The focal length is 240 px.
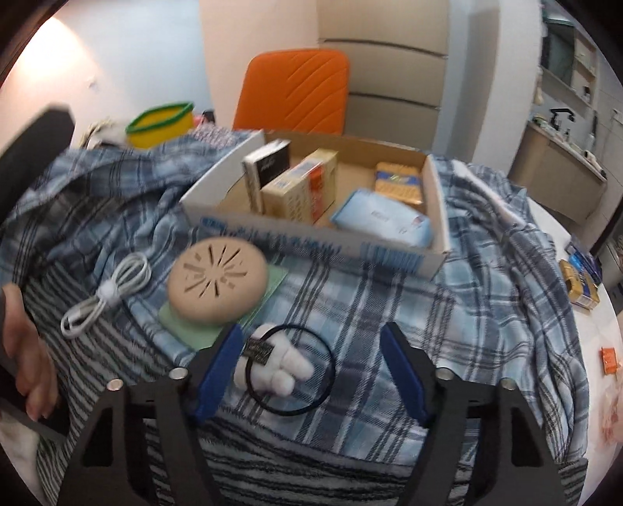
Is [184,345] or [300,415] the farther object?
[184,345]

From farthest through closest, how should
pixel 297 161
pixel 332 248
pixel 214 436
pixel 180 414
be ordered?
1. pixel 297 161
2. pixel 332 248
3. pixel 214 436
4. pixel 180 414

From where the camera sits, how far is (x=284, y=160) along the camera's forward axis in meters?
0.22

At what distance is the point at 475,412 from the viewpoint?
2.16 inches

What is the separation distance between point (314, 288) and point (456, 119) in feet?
5.08

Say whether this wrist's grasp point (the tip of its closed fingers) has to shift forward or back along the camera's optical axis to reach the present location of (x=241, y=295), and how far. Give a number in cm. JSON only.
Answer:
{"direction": "forward", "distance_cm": 2.6}

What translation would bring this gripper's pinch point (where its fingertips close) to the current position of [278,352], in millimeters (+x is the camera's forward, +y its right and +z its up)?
(1, -20, -15)

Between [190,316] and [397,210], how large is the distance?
0.18 m

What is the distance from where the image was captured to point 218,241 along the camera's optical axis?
0.19 metres

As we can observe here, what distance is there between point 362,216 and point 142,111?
3.04 metres

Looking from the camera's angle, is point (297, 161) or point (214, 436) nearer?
point (214, 436)

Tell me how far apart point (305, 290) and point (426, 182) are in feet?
0.64

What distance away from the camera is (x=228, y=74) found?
120.9 cm

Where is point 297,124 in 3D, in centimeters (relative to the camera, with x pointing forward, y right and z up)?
(56.4, -3.7, 37.0)

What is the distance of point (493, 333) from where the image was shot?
140 mm

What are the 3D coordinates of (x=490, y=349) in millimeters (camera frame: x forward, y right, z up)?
(134, 136, -66)

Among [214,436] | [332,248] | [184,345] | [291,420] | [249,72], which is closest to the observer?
[214,436]

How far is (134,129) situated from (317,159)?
37.8cm

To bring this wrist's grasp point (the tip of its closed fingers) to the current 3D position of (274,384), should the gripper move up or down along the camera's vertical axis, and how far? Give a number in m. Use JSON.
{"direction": "down", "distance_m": 0.030}

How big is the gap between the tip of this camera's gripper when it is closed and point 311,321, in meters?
0.04

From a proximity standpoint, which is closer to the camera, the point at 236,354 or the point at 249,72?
the point at 236,354

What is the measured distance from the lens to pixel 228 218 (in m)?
0.20

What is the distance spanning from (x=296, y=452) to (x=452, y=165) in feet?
1.44

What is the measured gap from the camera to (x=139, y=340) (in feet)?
0.50

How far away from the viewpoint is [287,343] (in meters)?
0.14

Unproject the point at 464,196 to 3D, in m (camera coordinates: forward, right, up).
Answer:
(0.257, 0.200, 0.086)

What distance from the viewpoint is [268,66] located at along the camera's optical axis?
0.50 meters
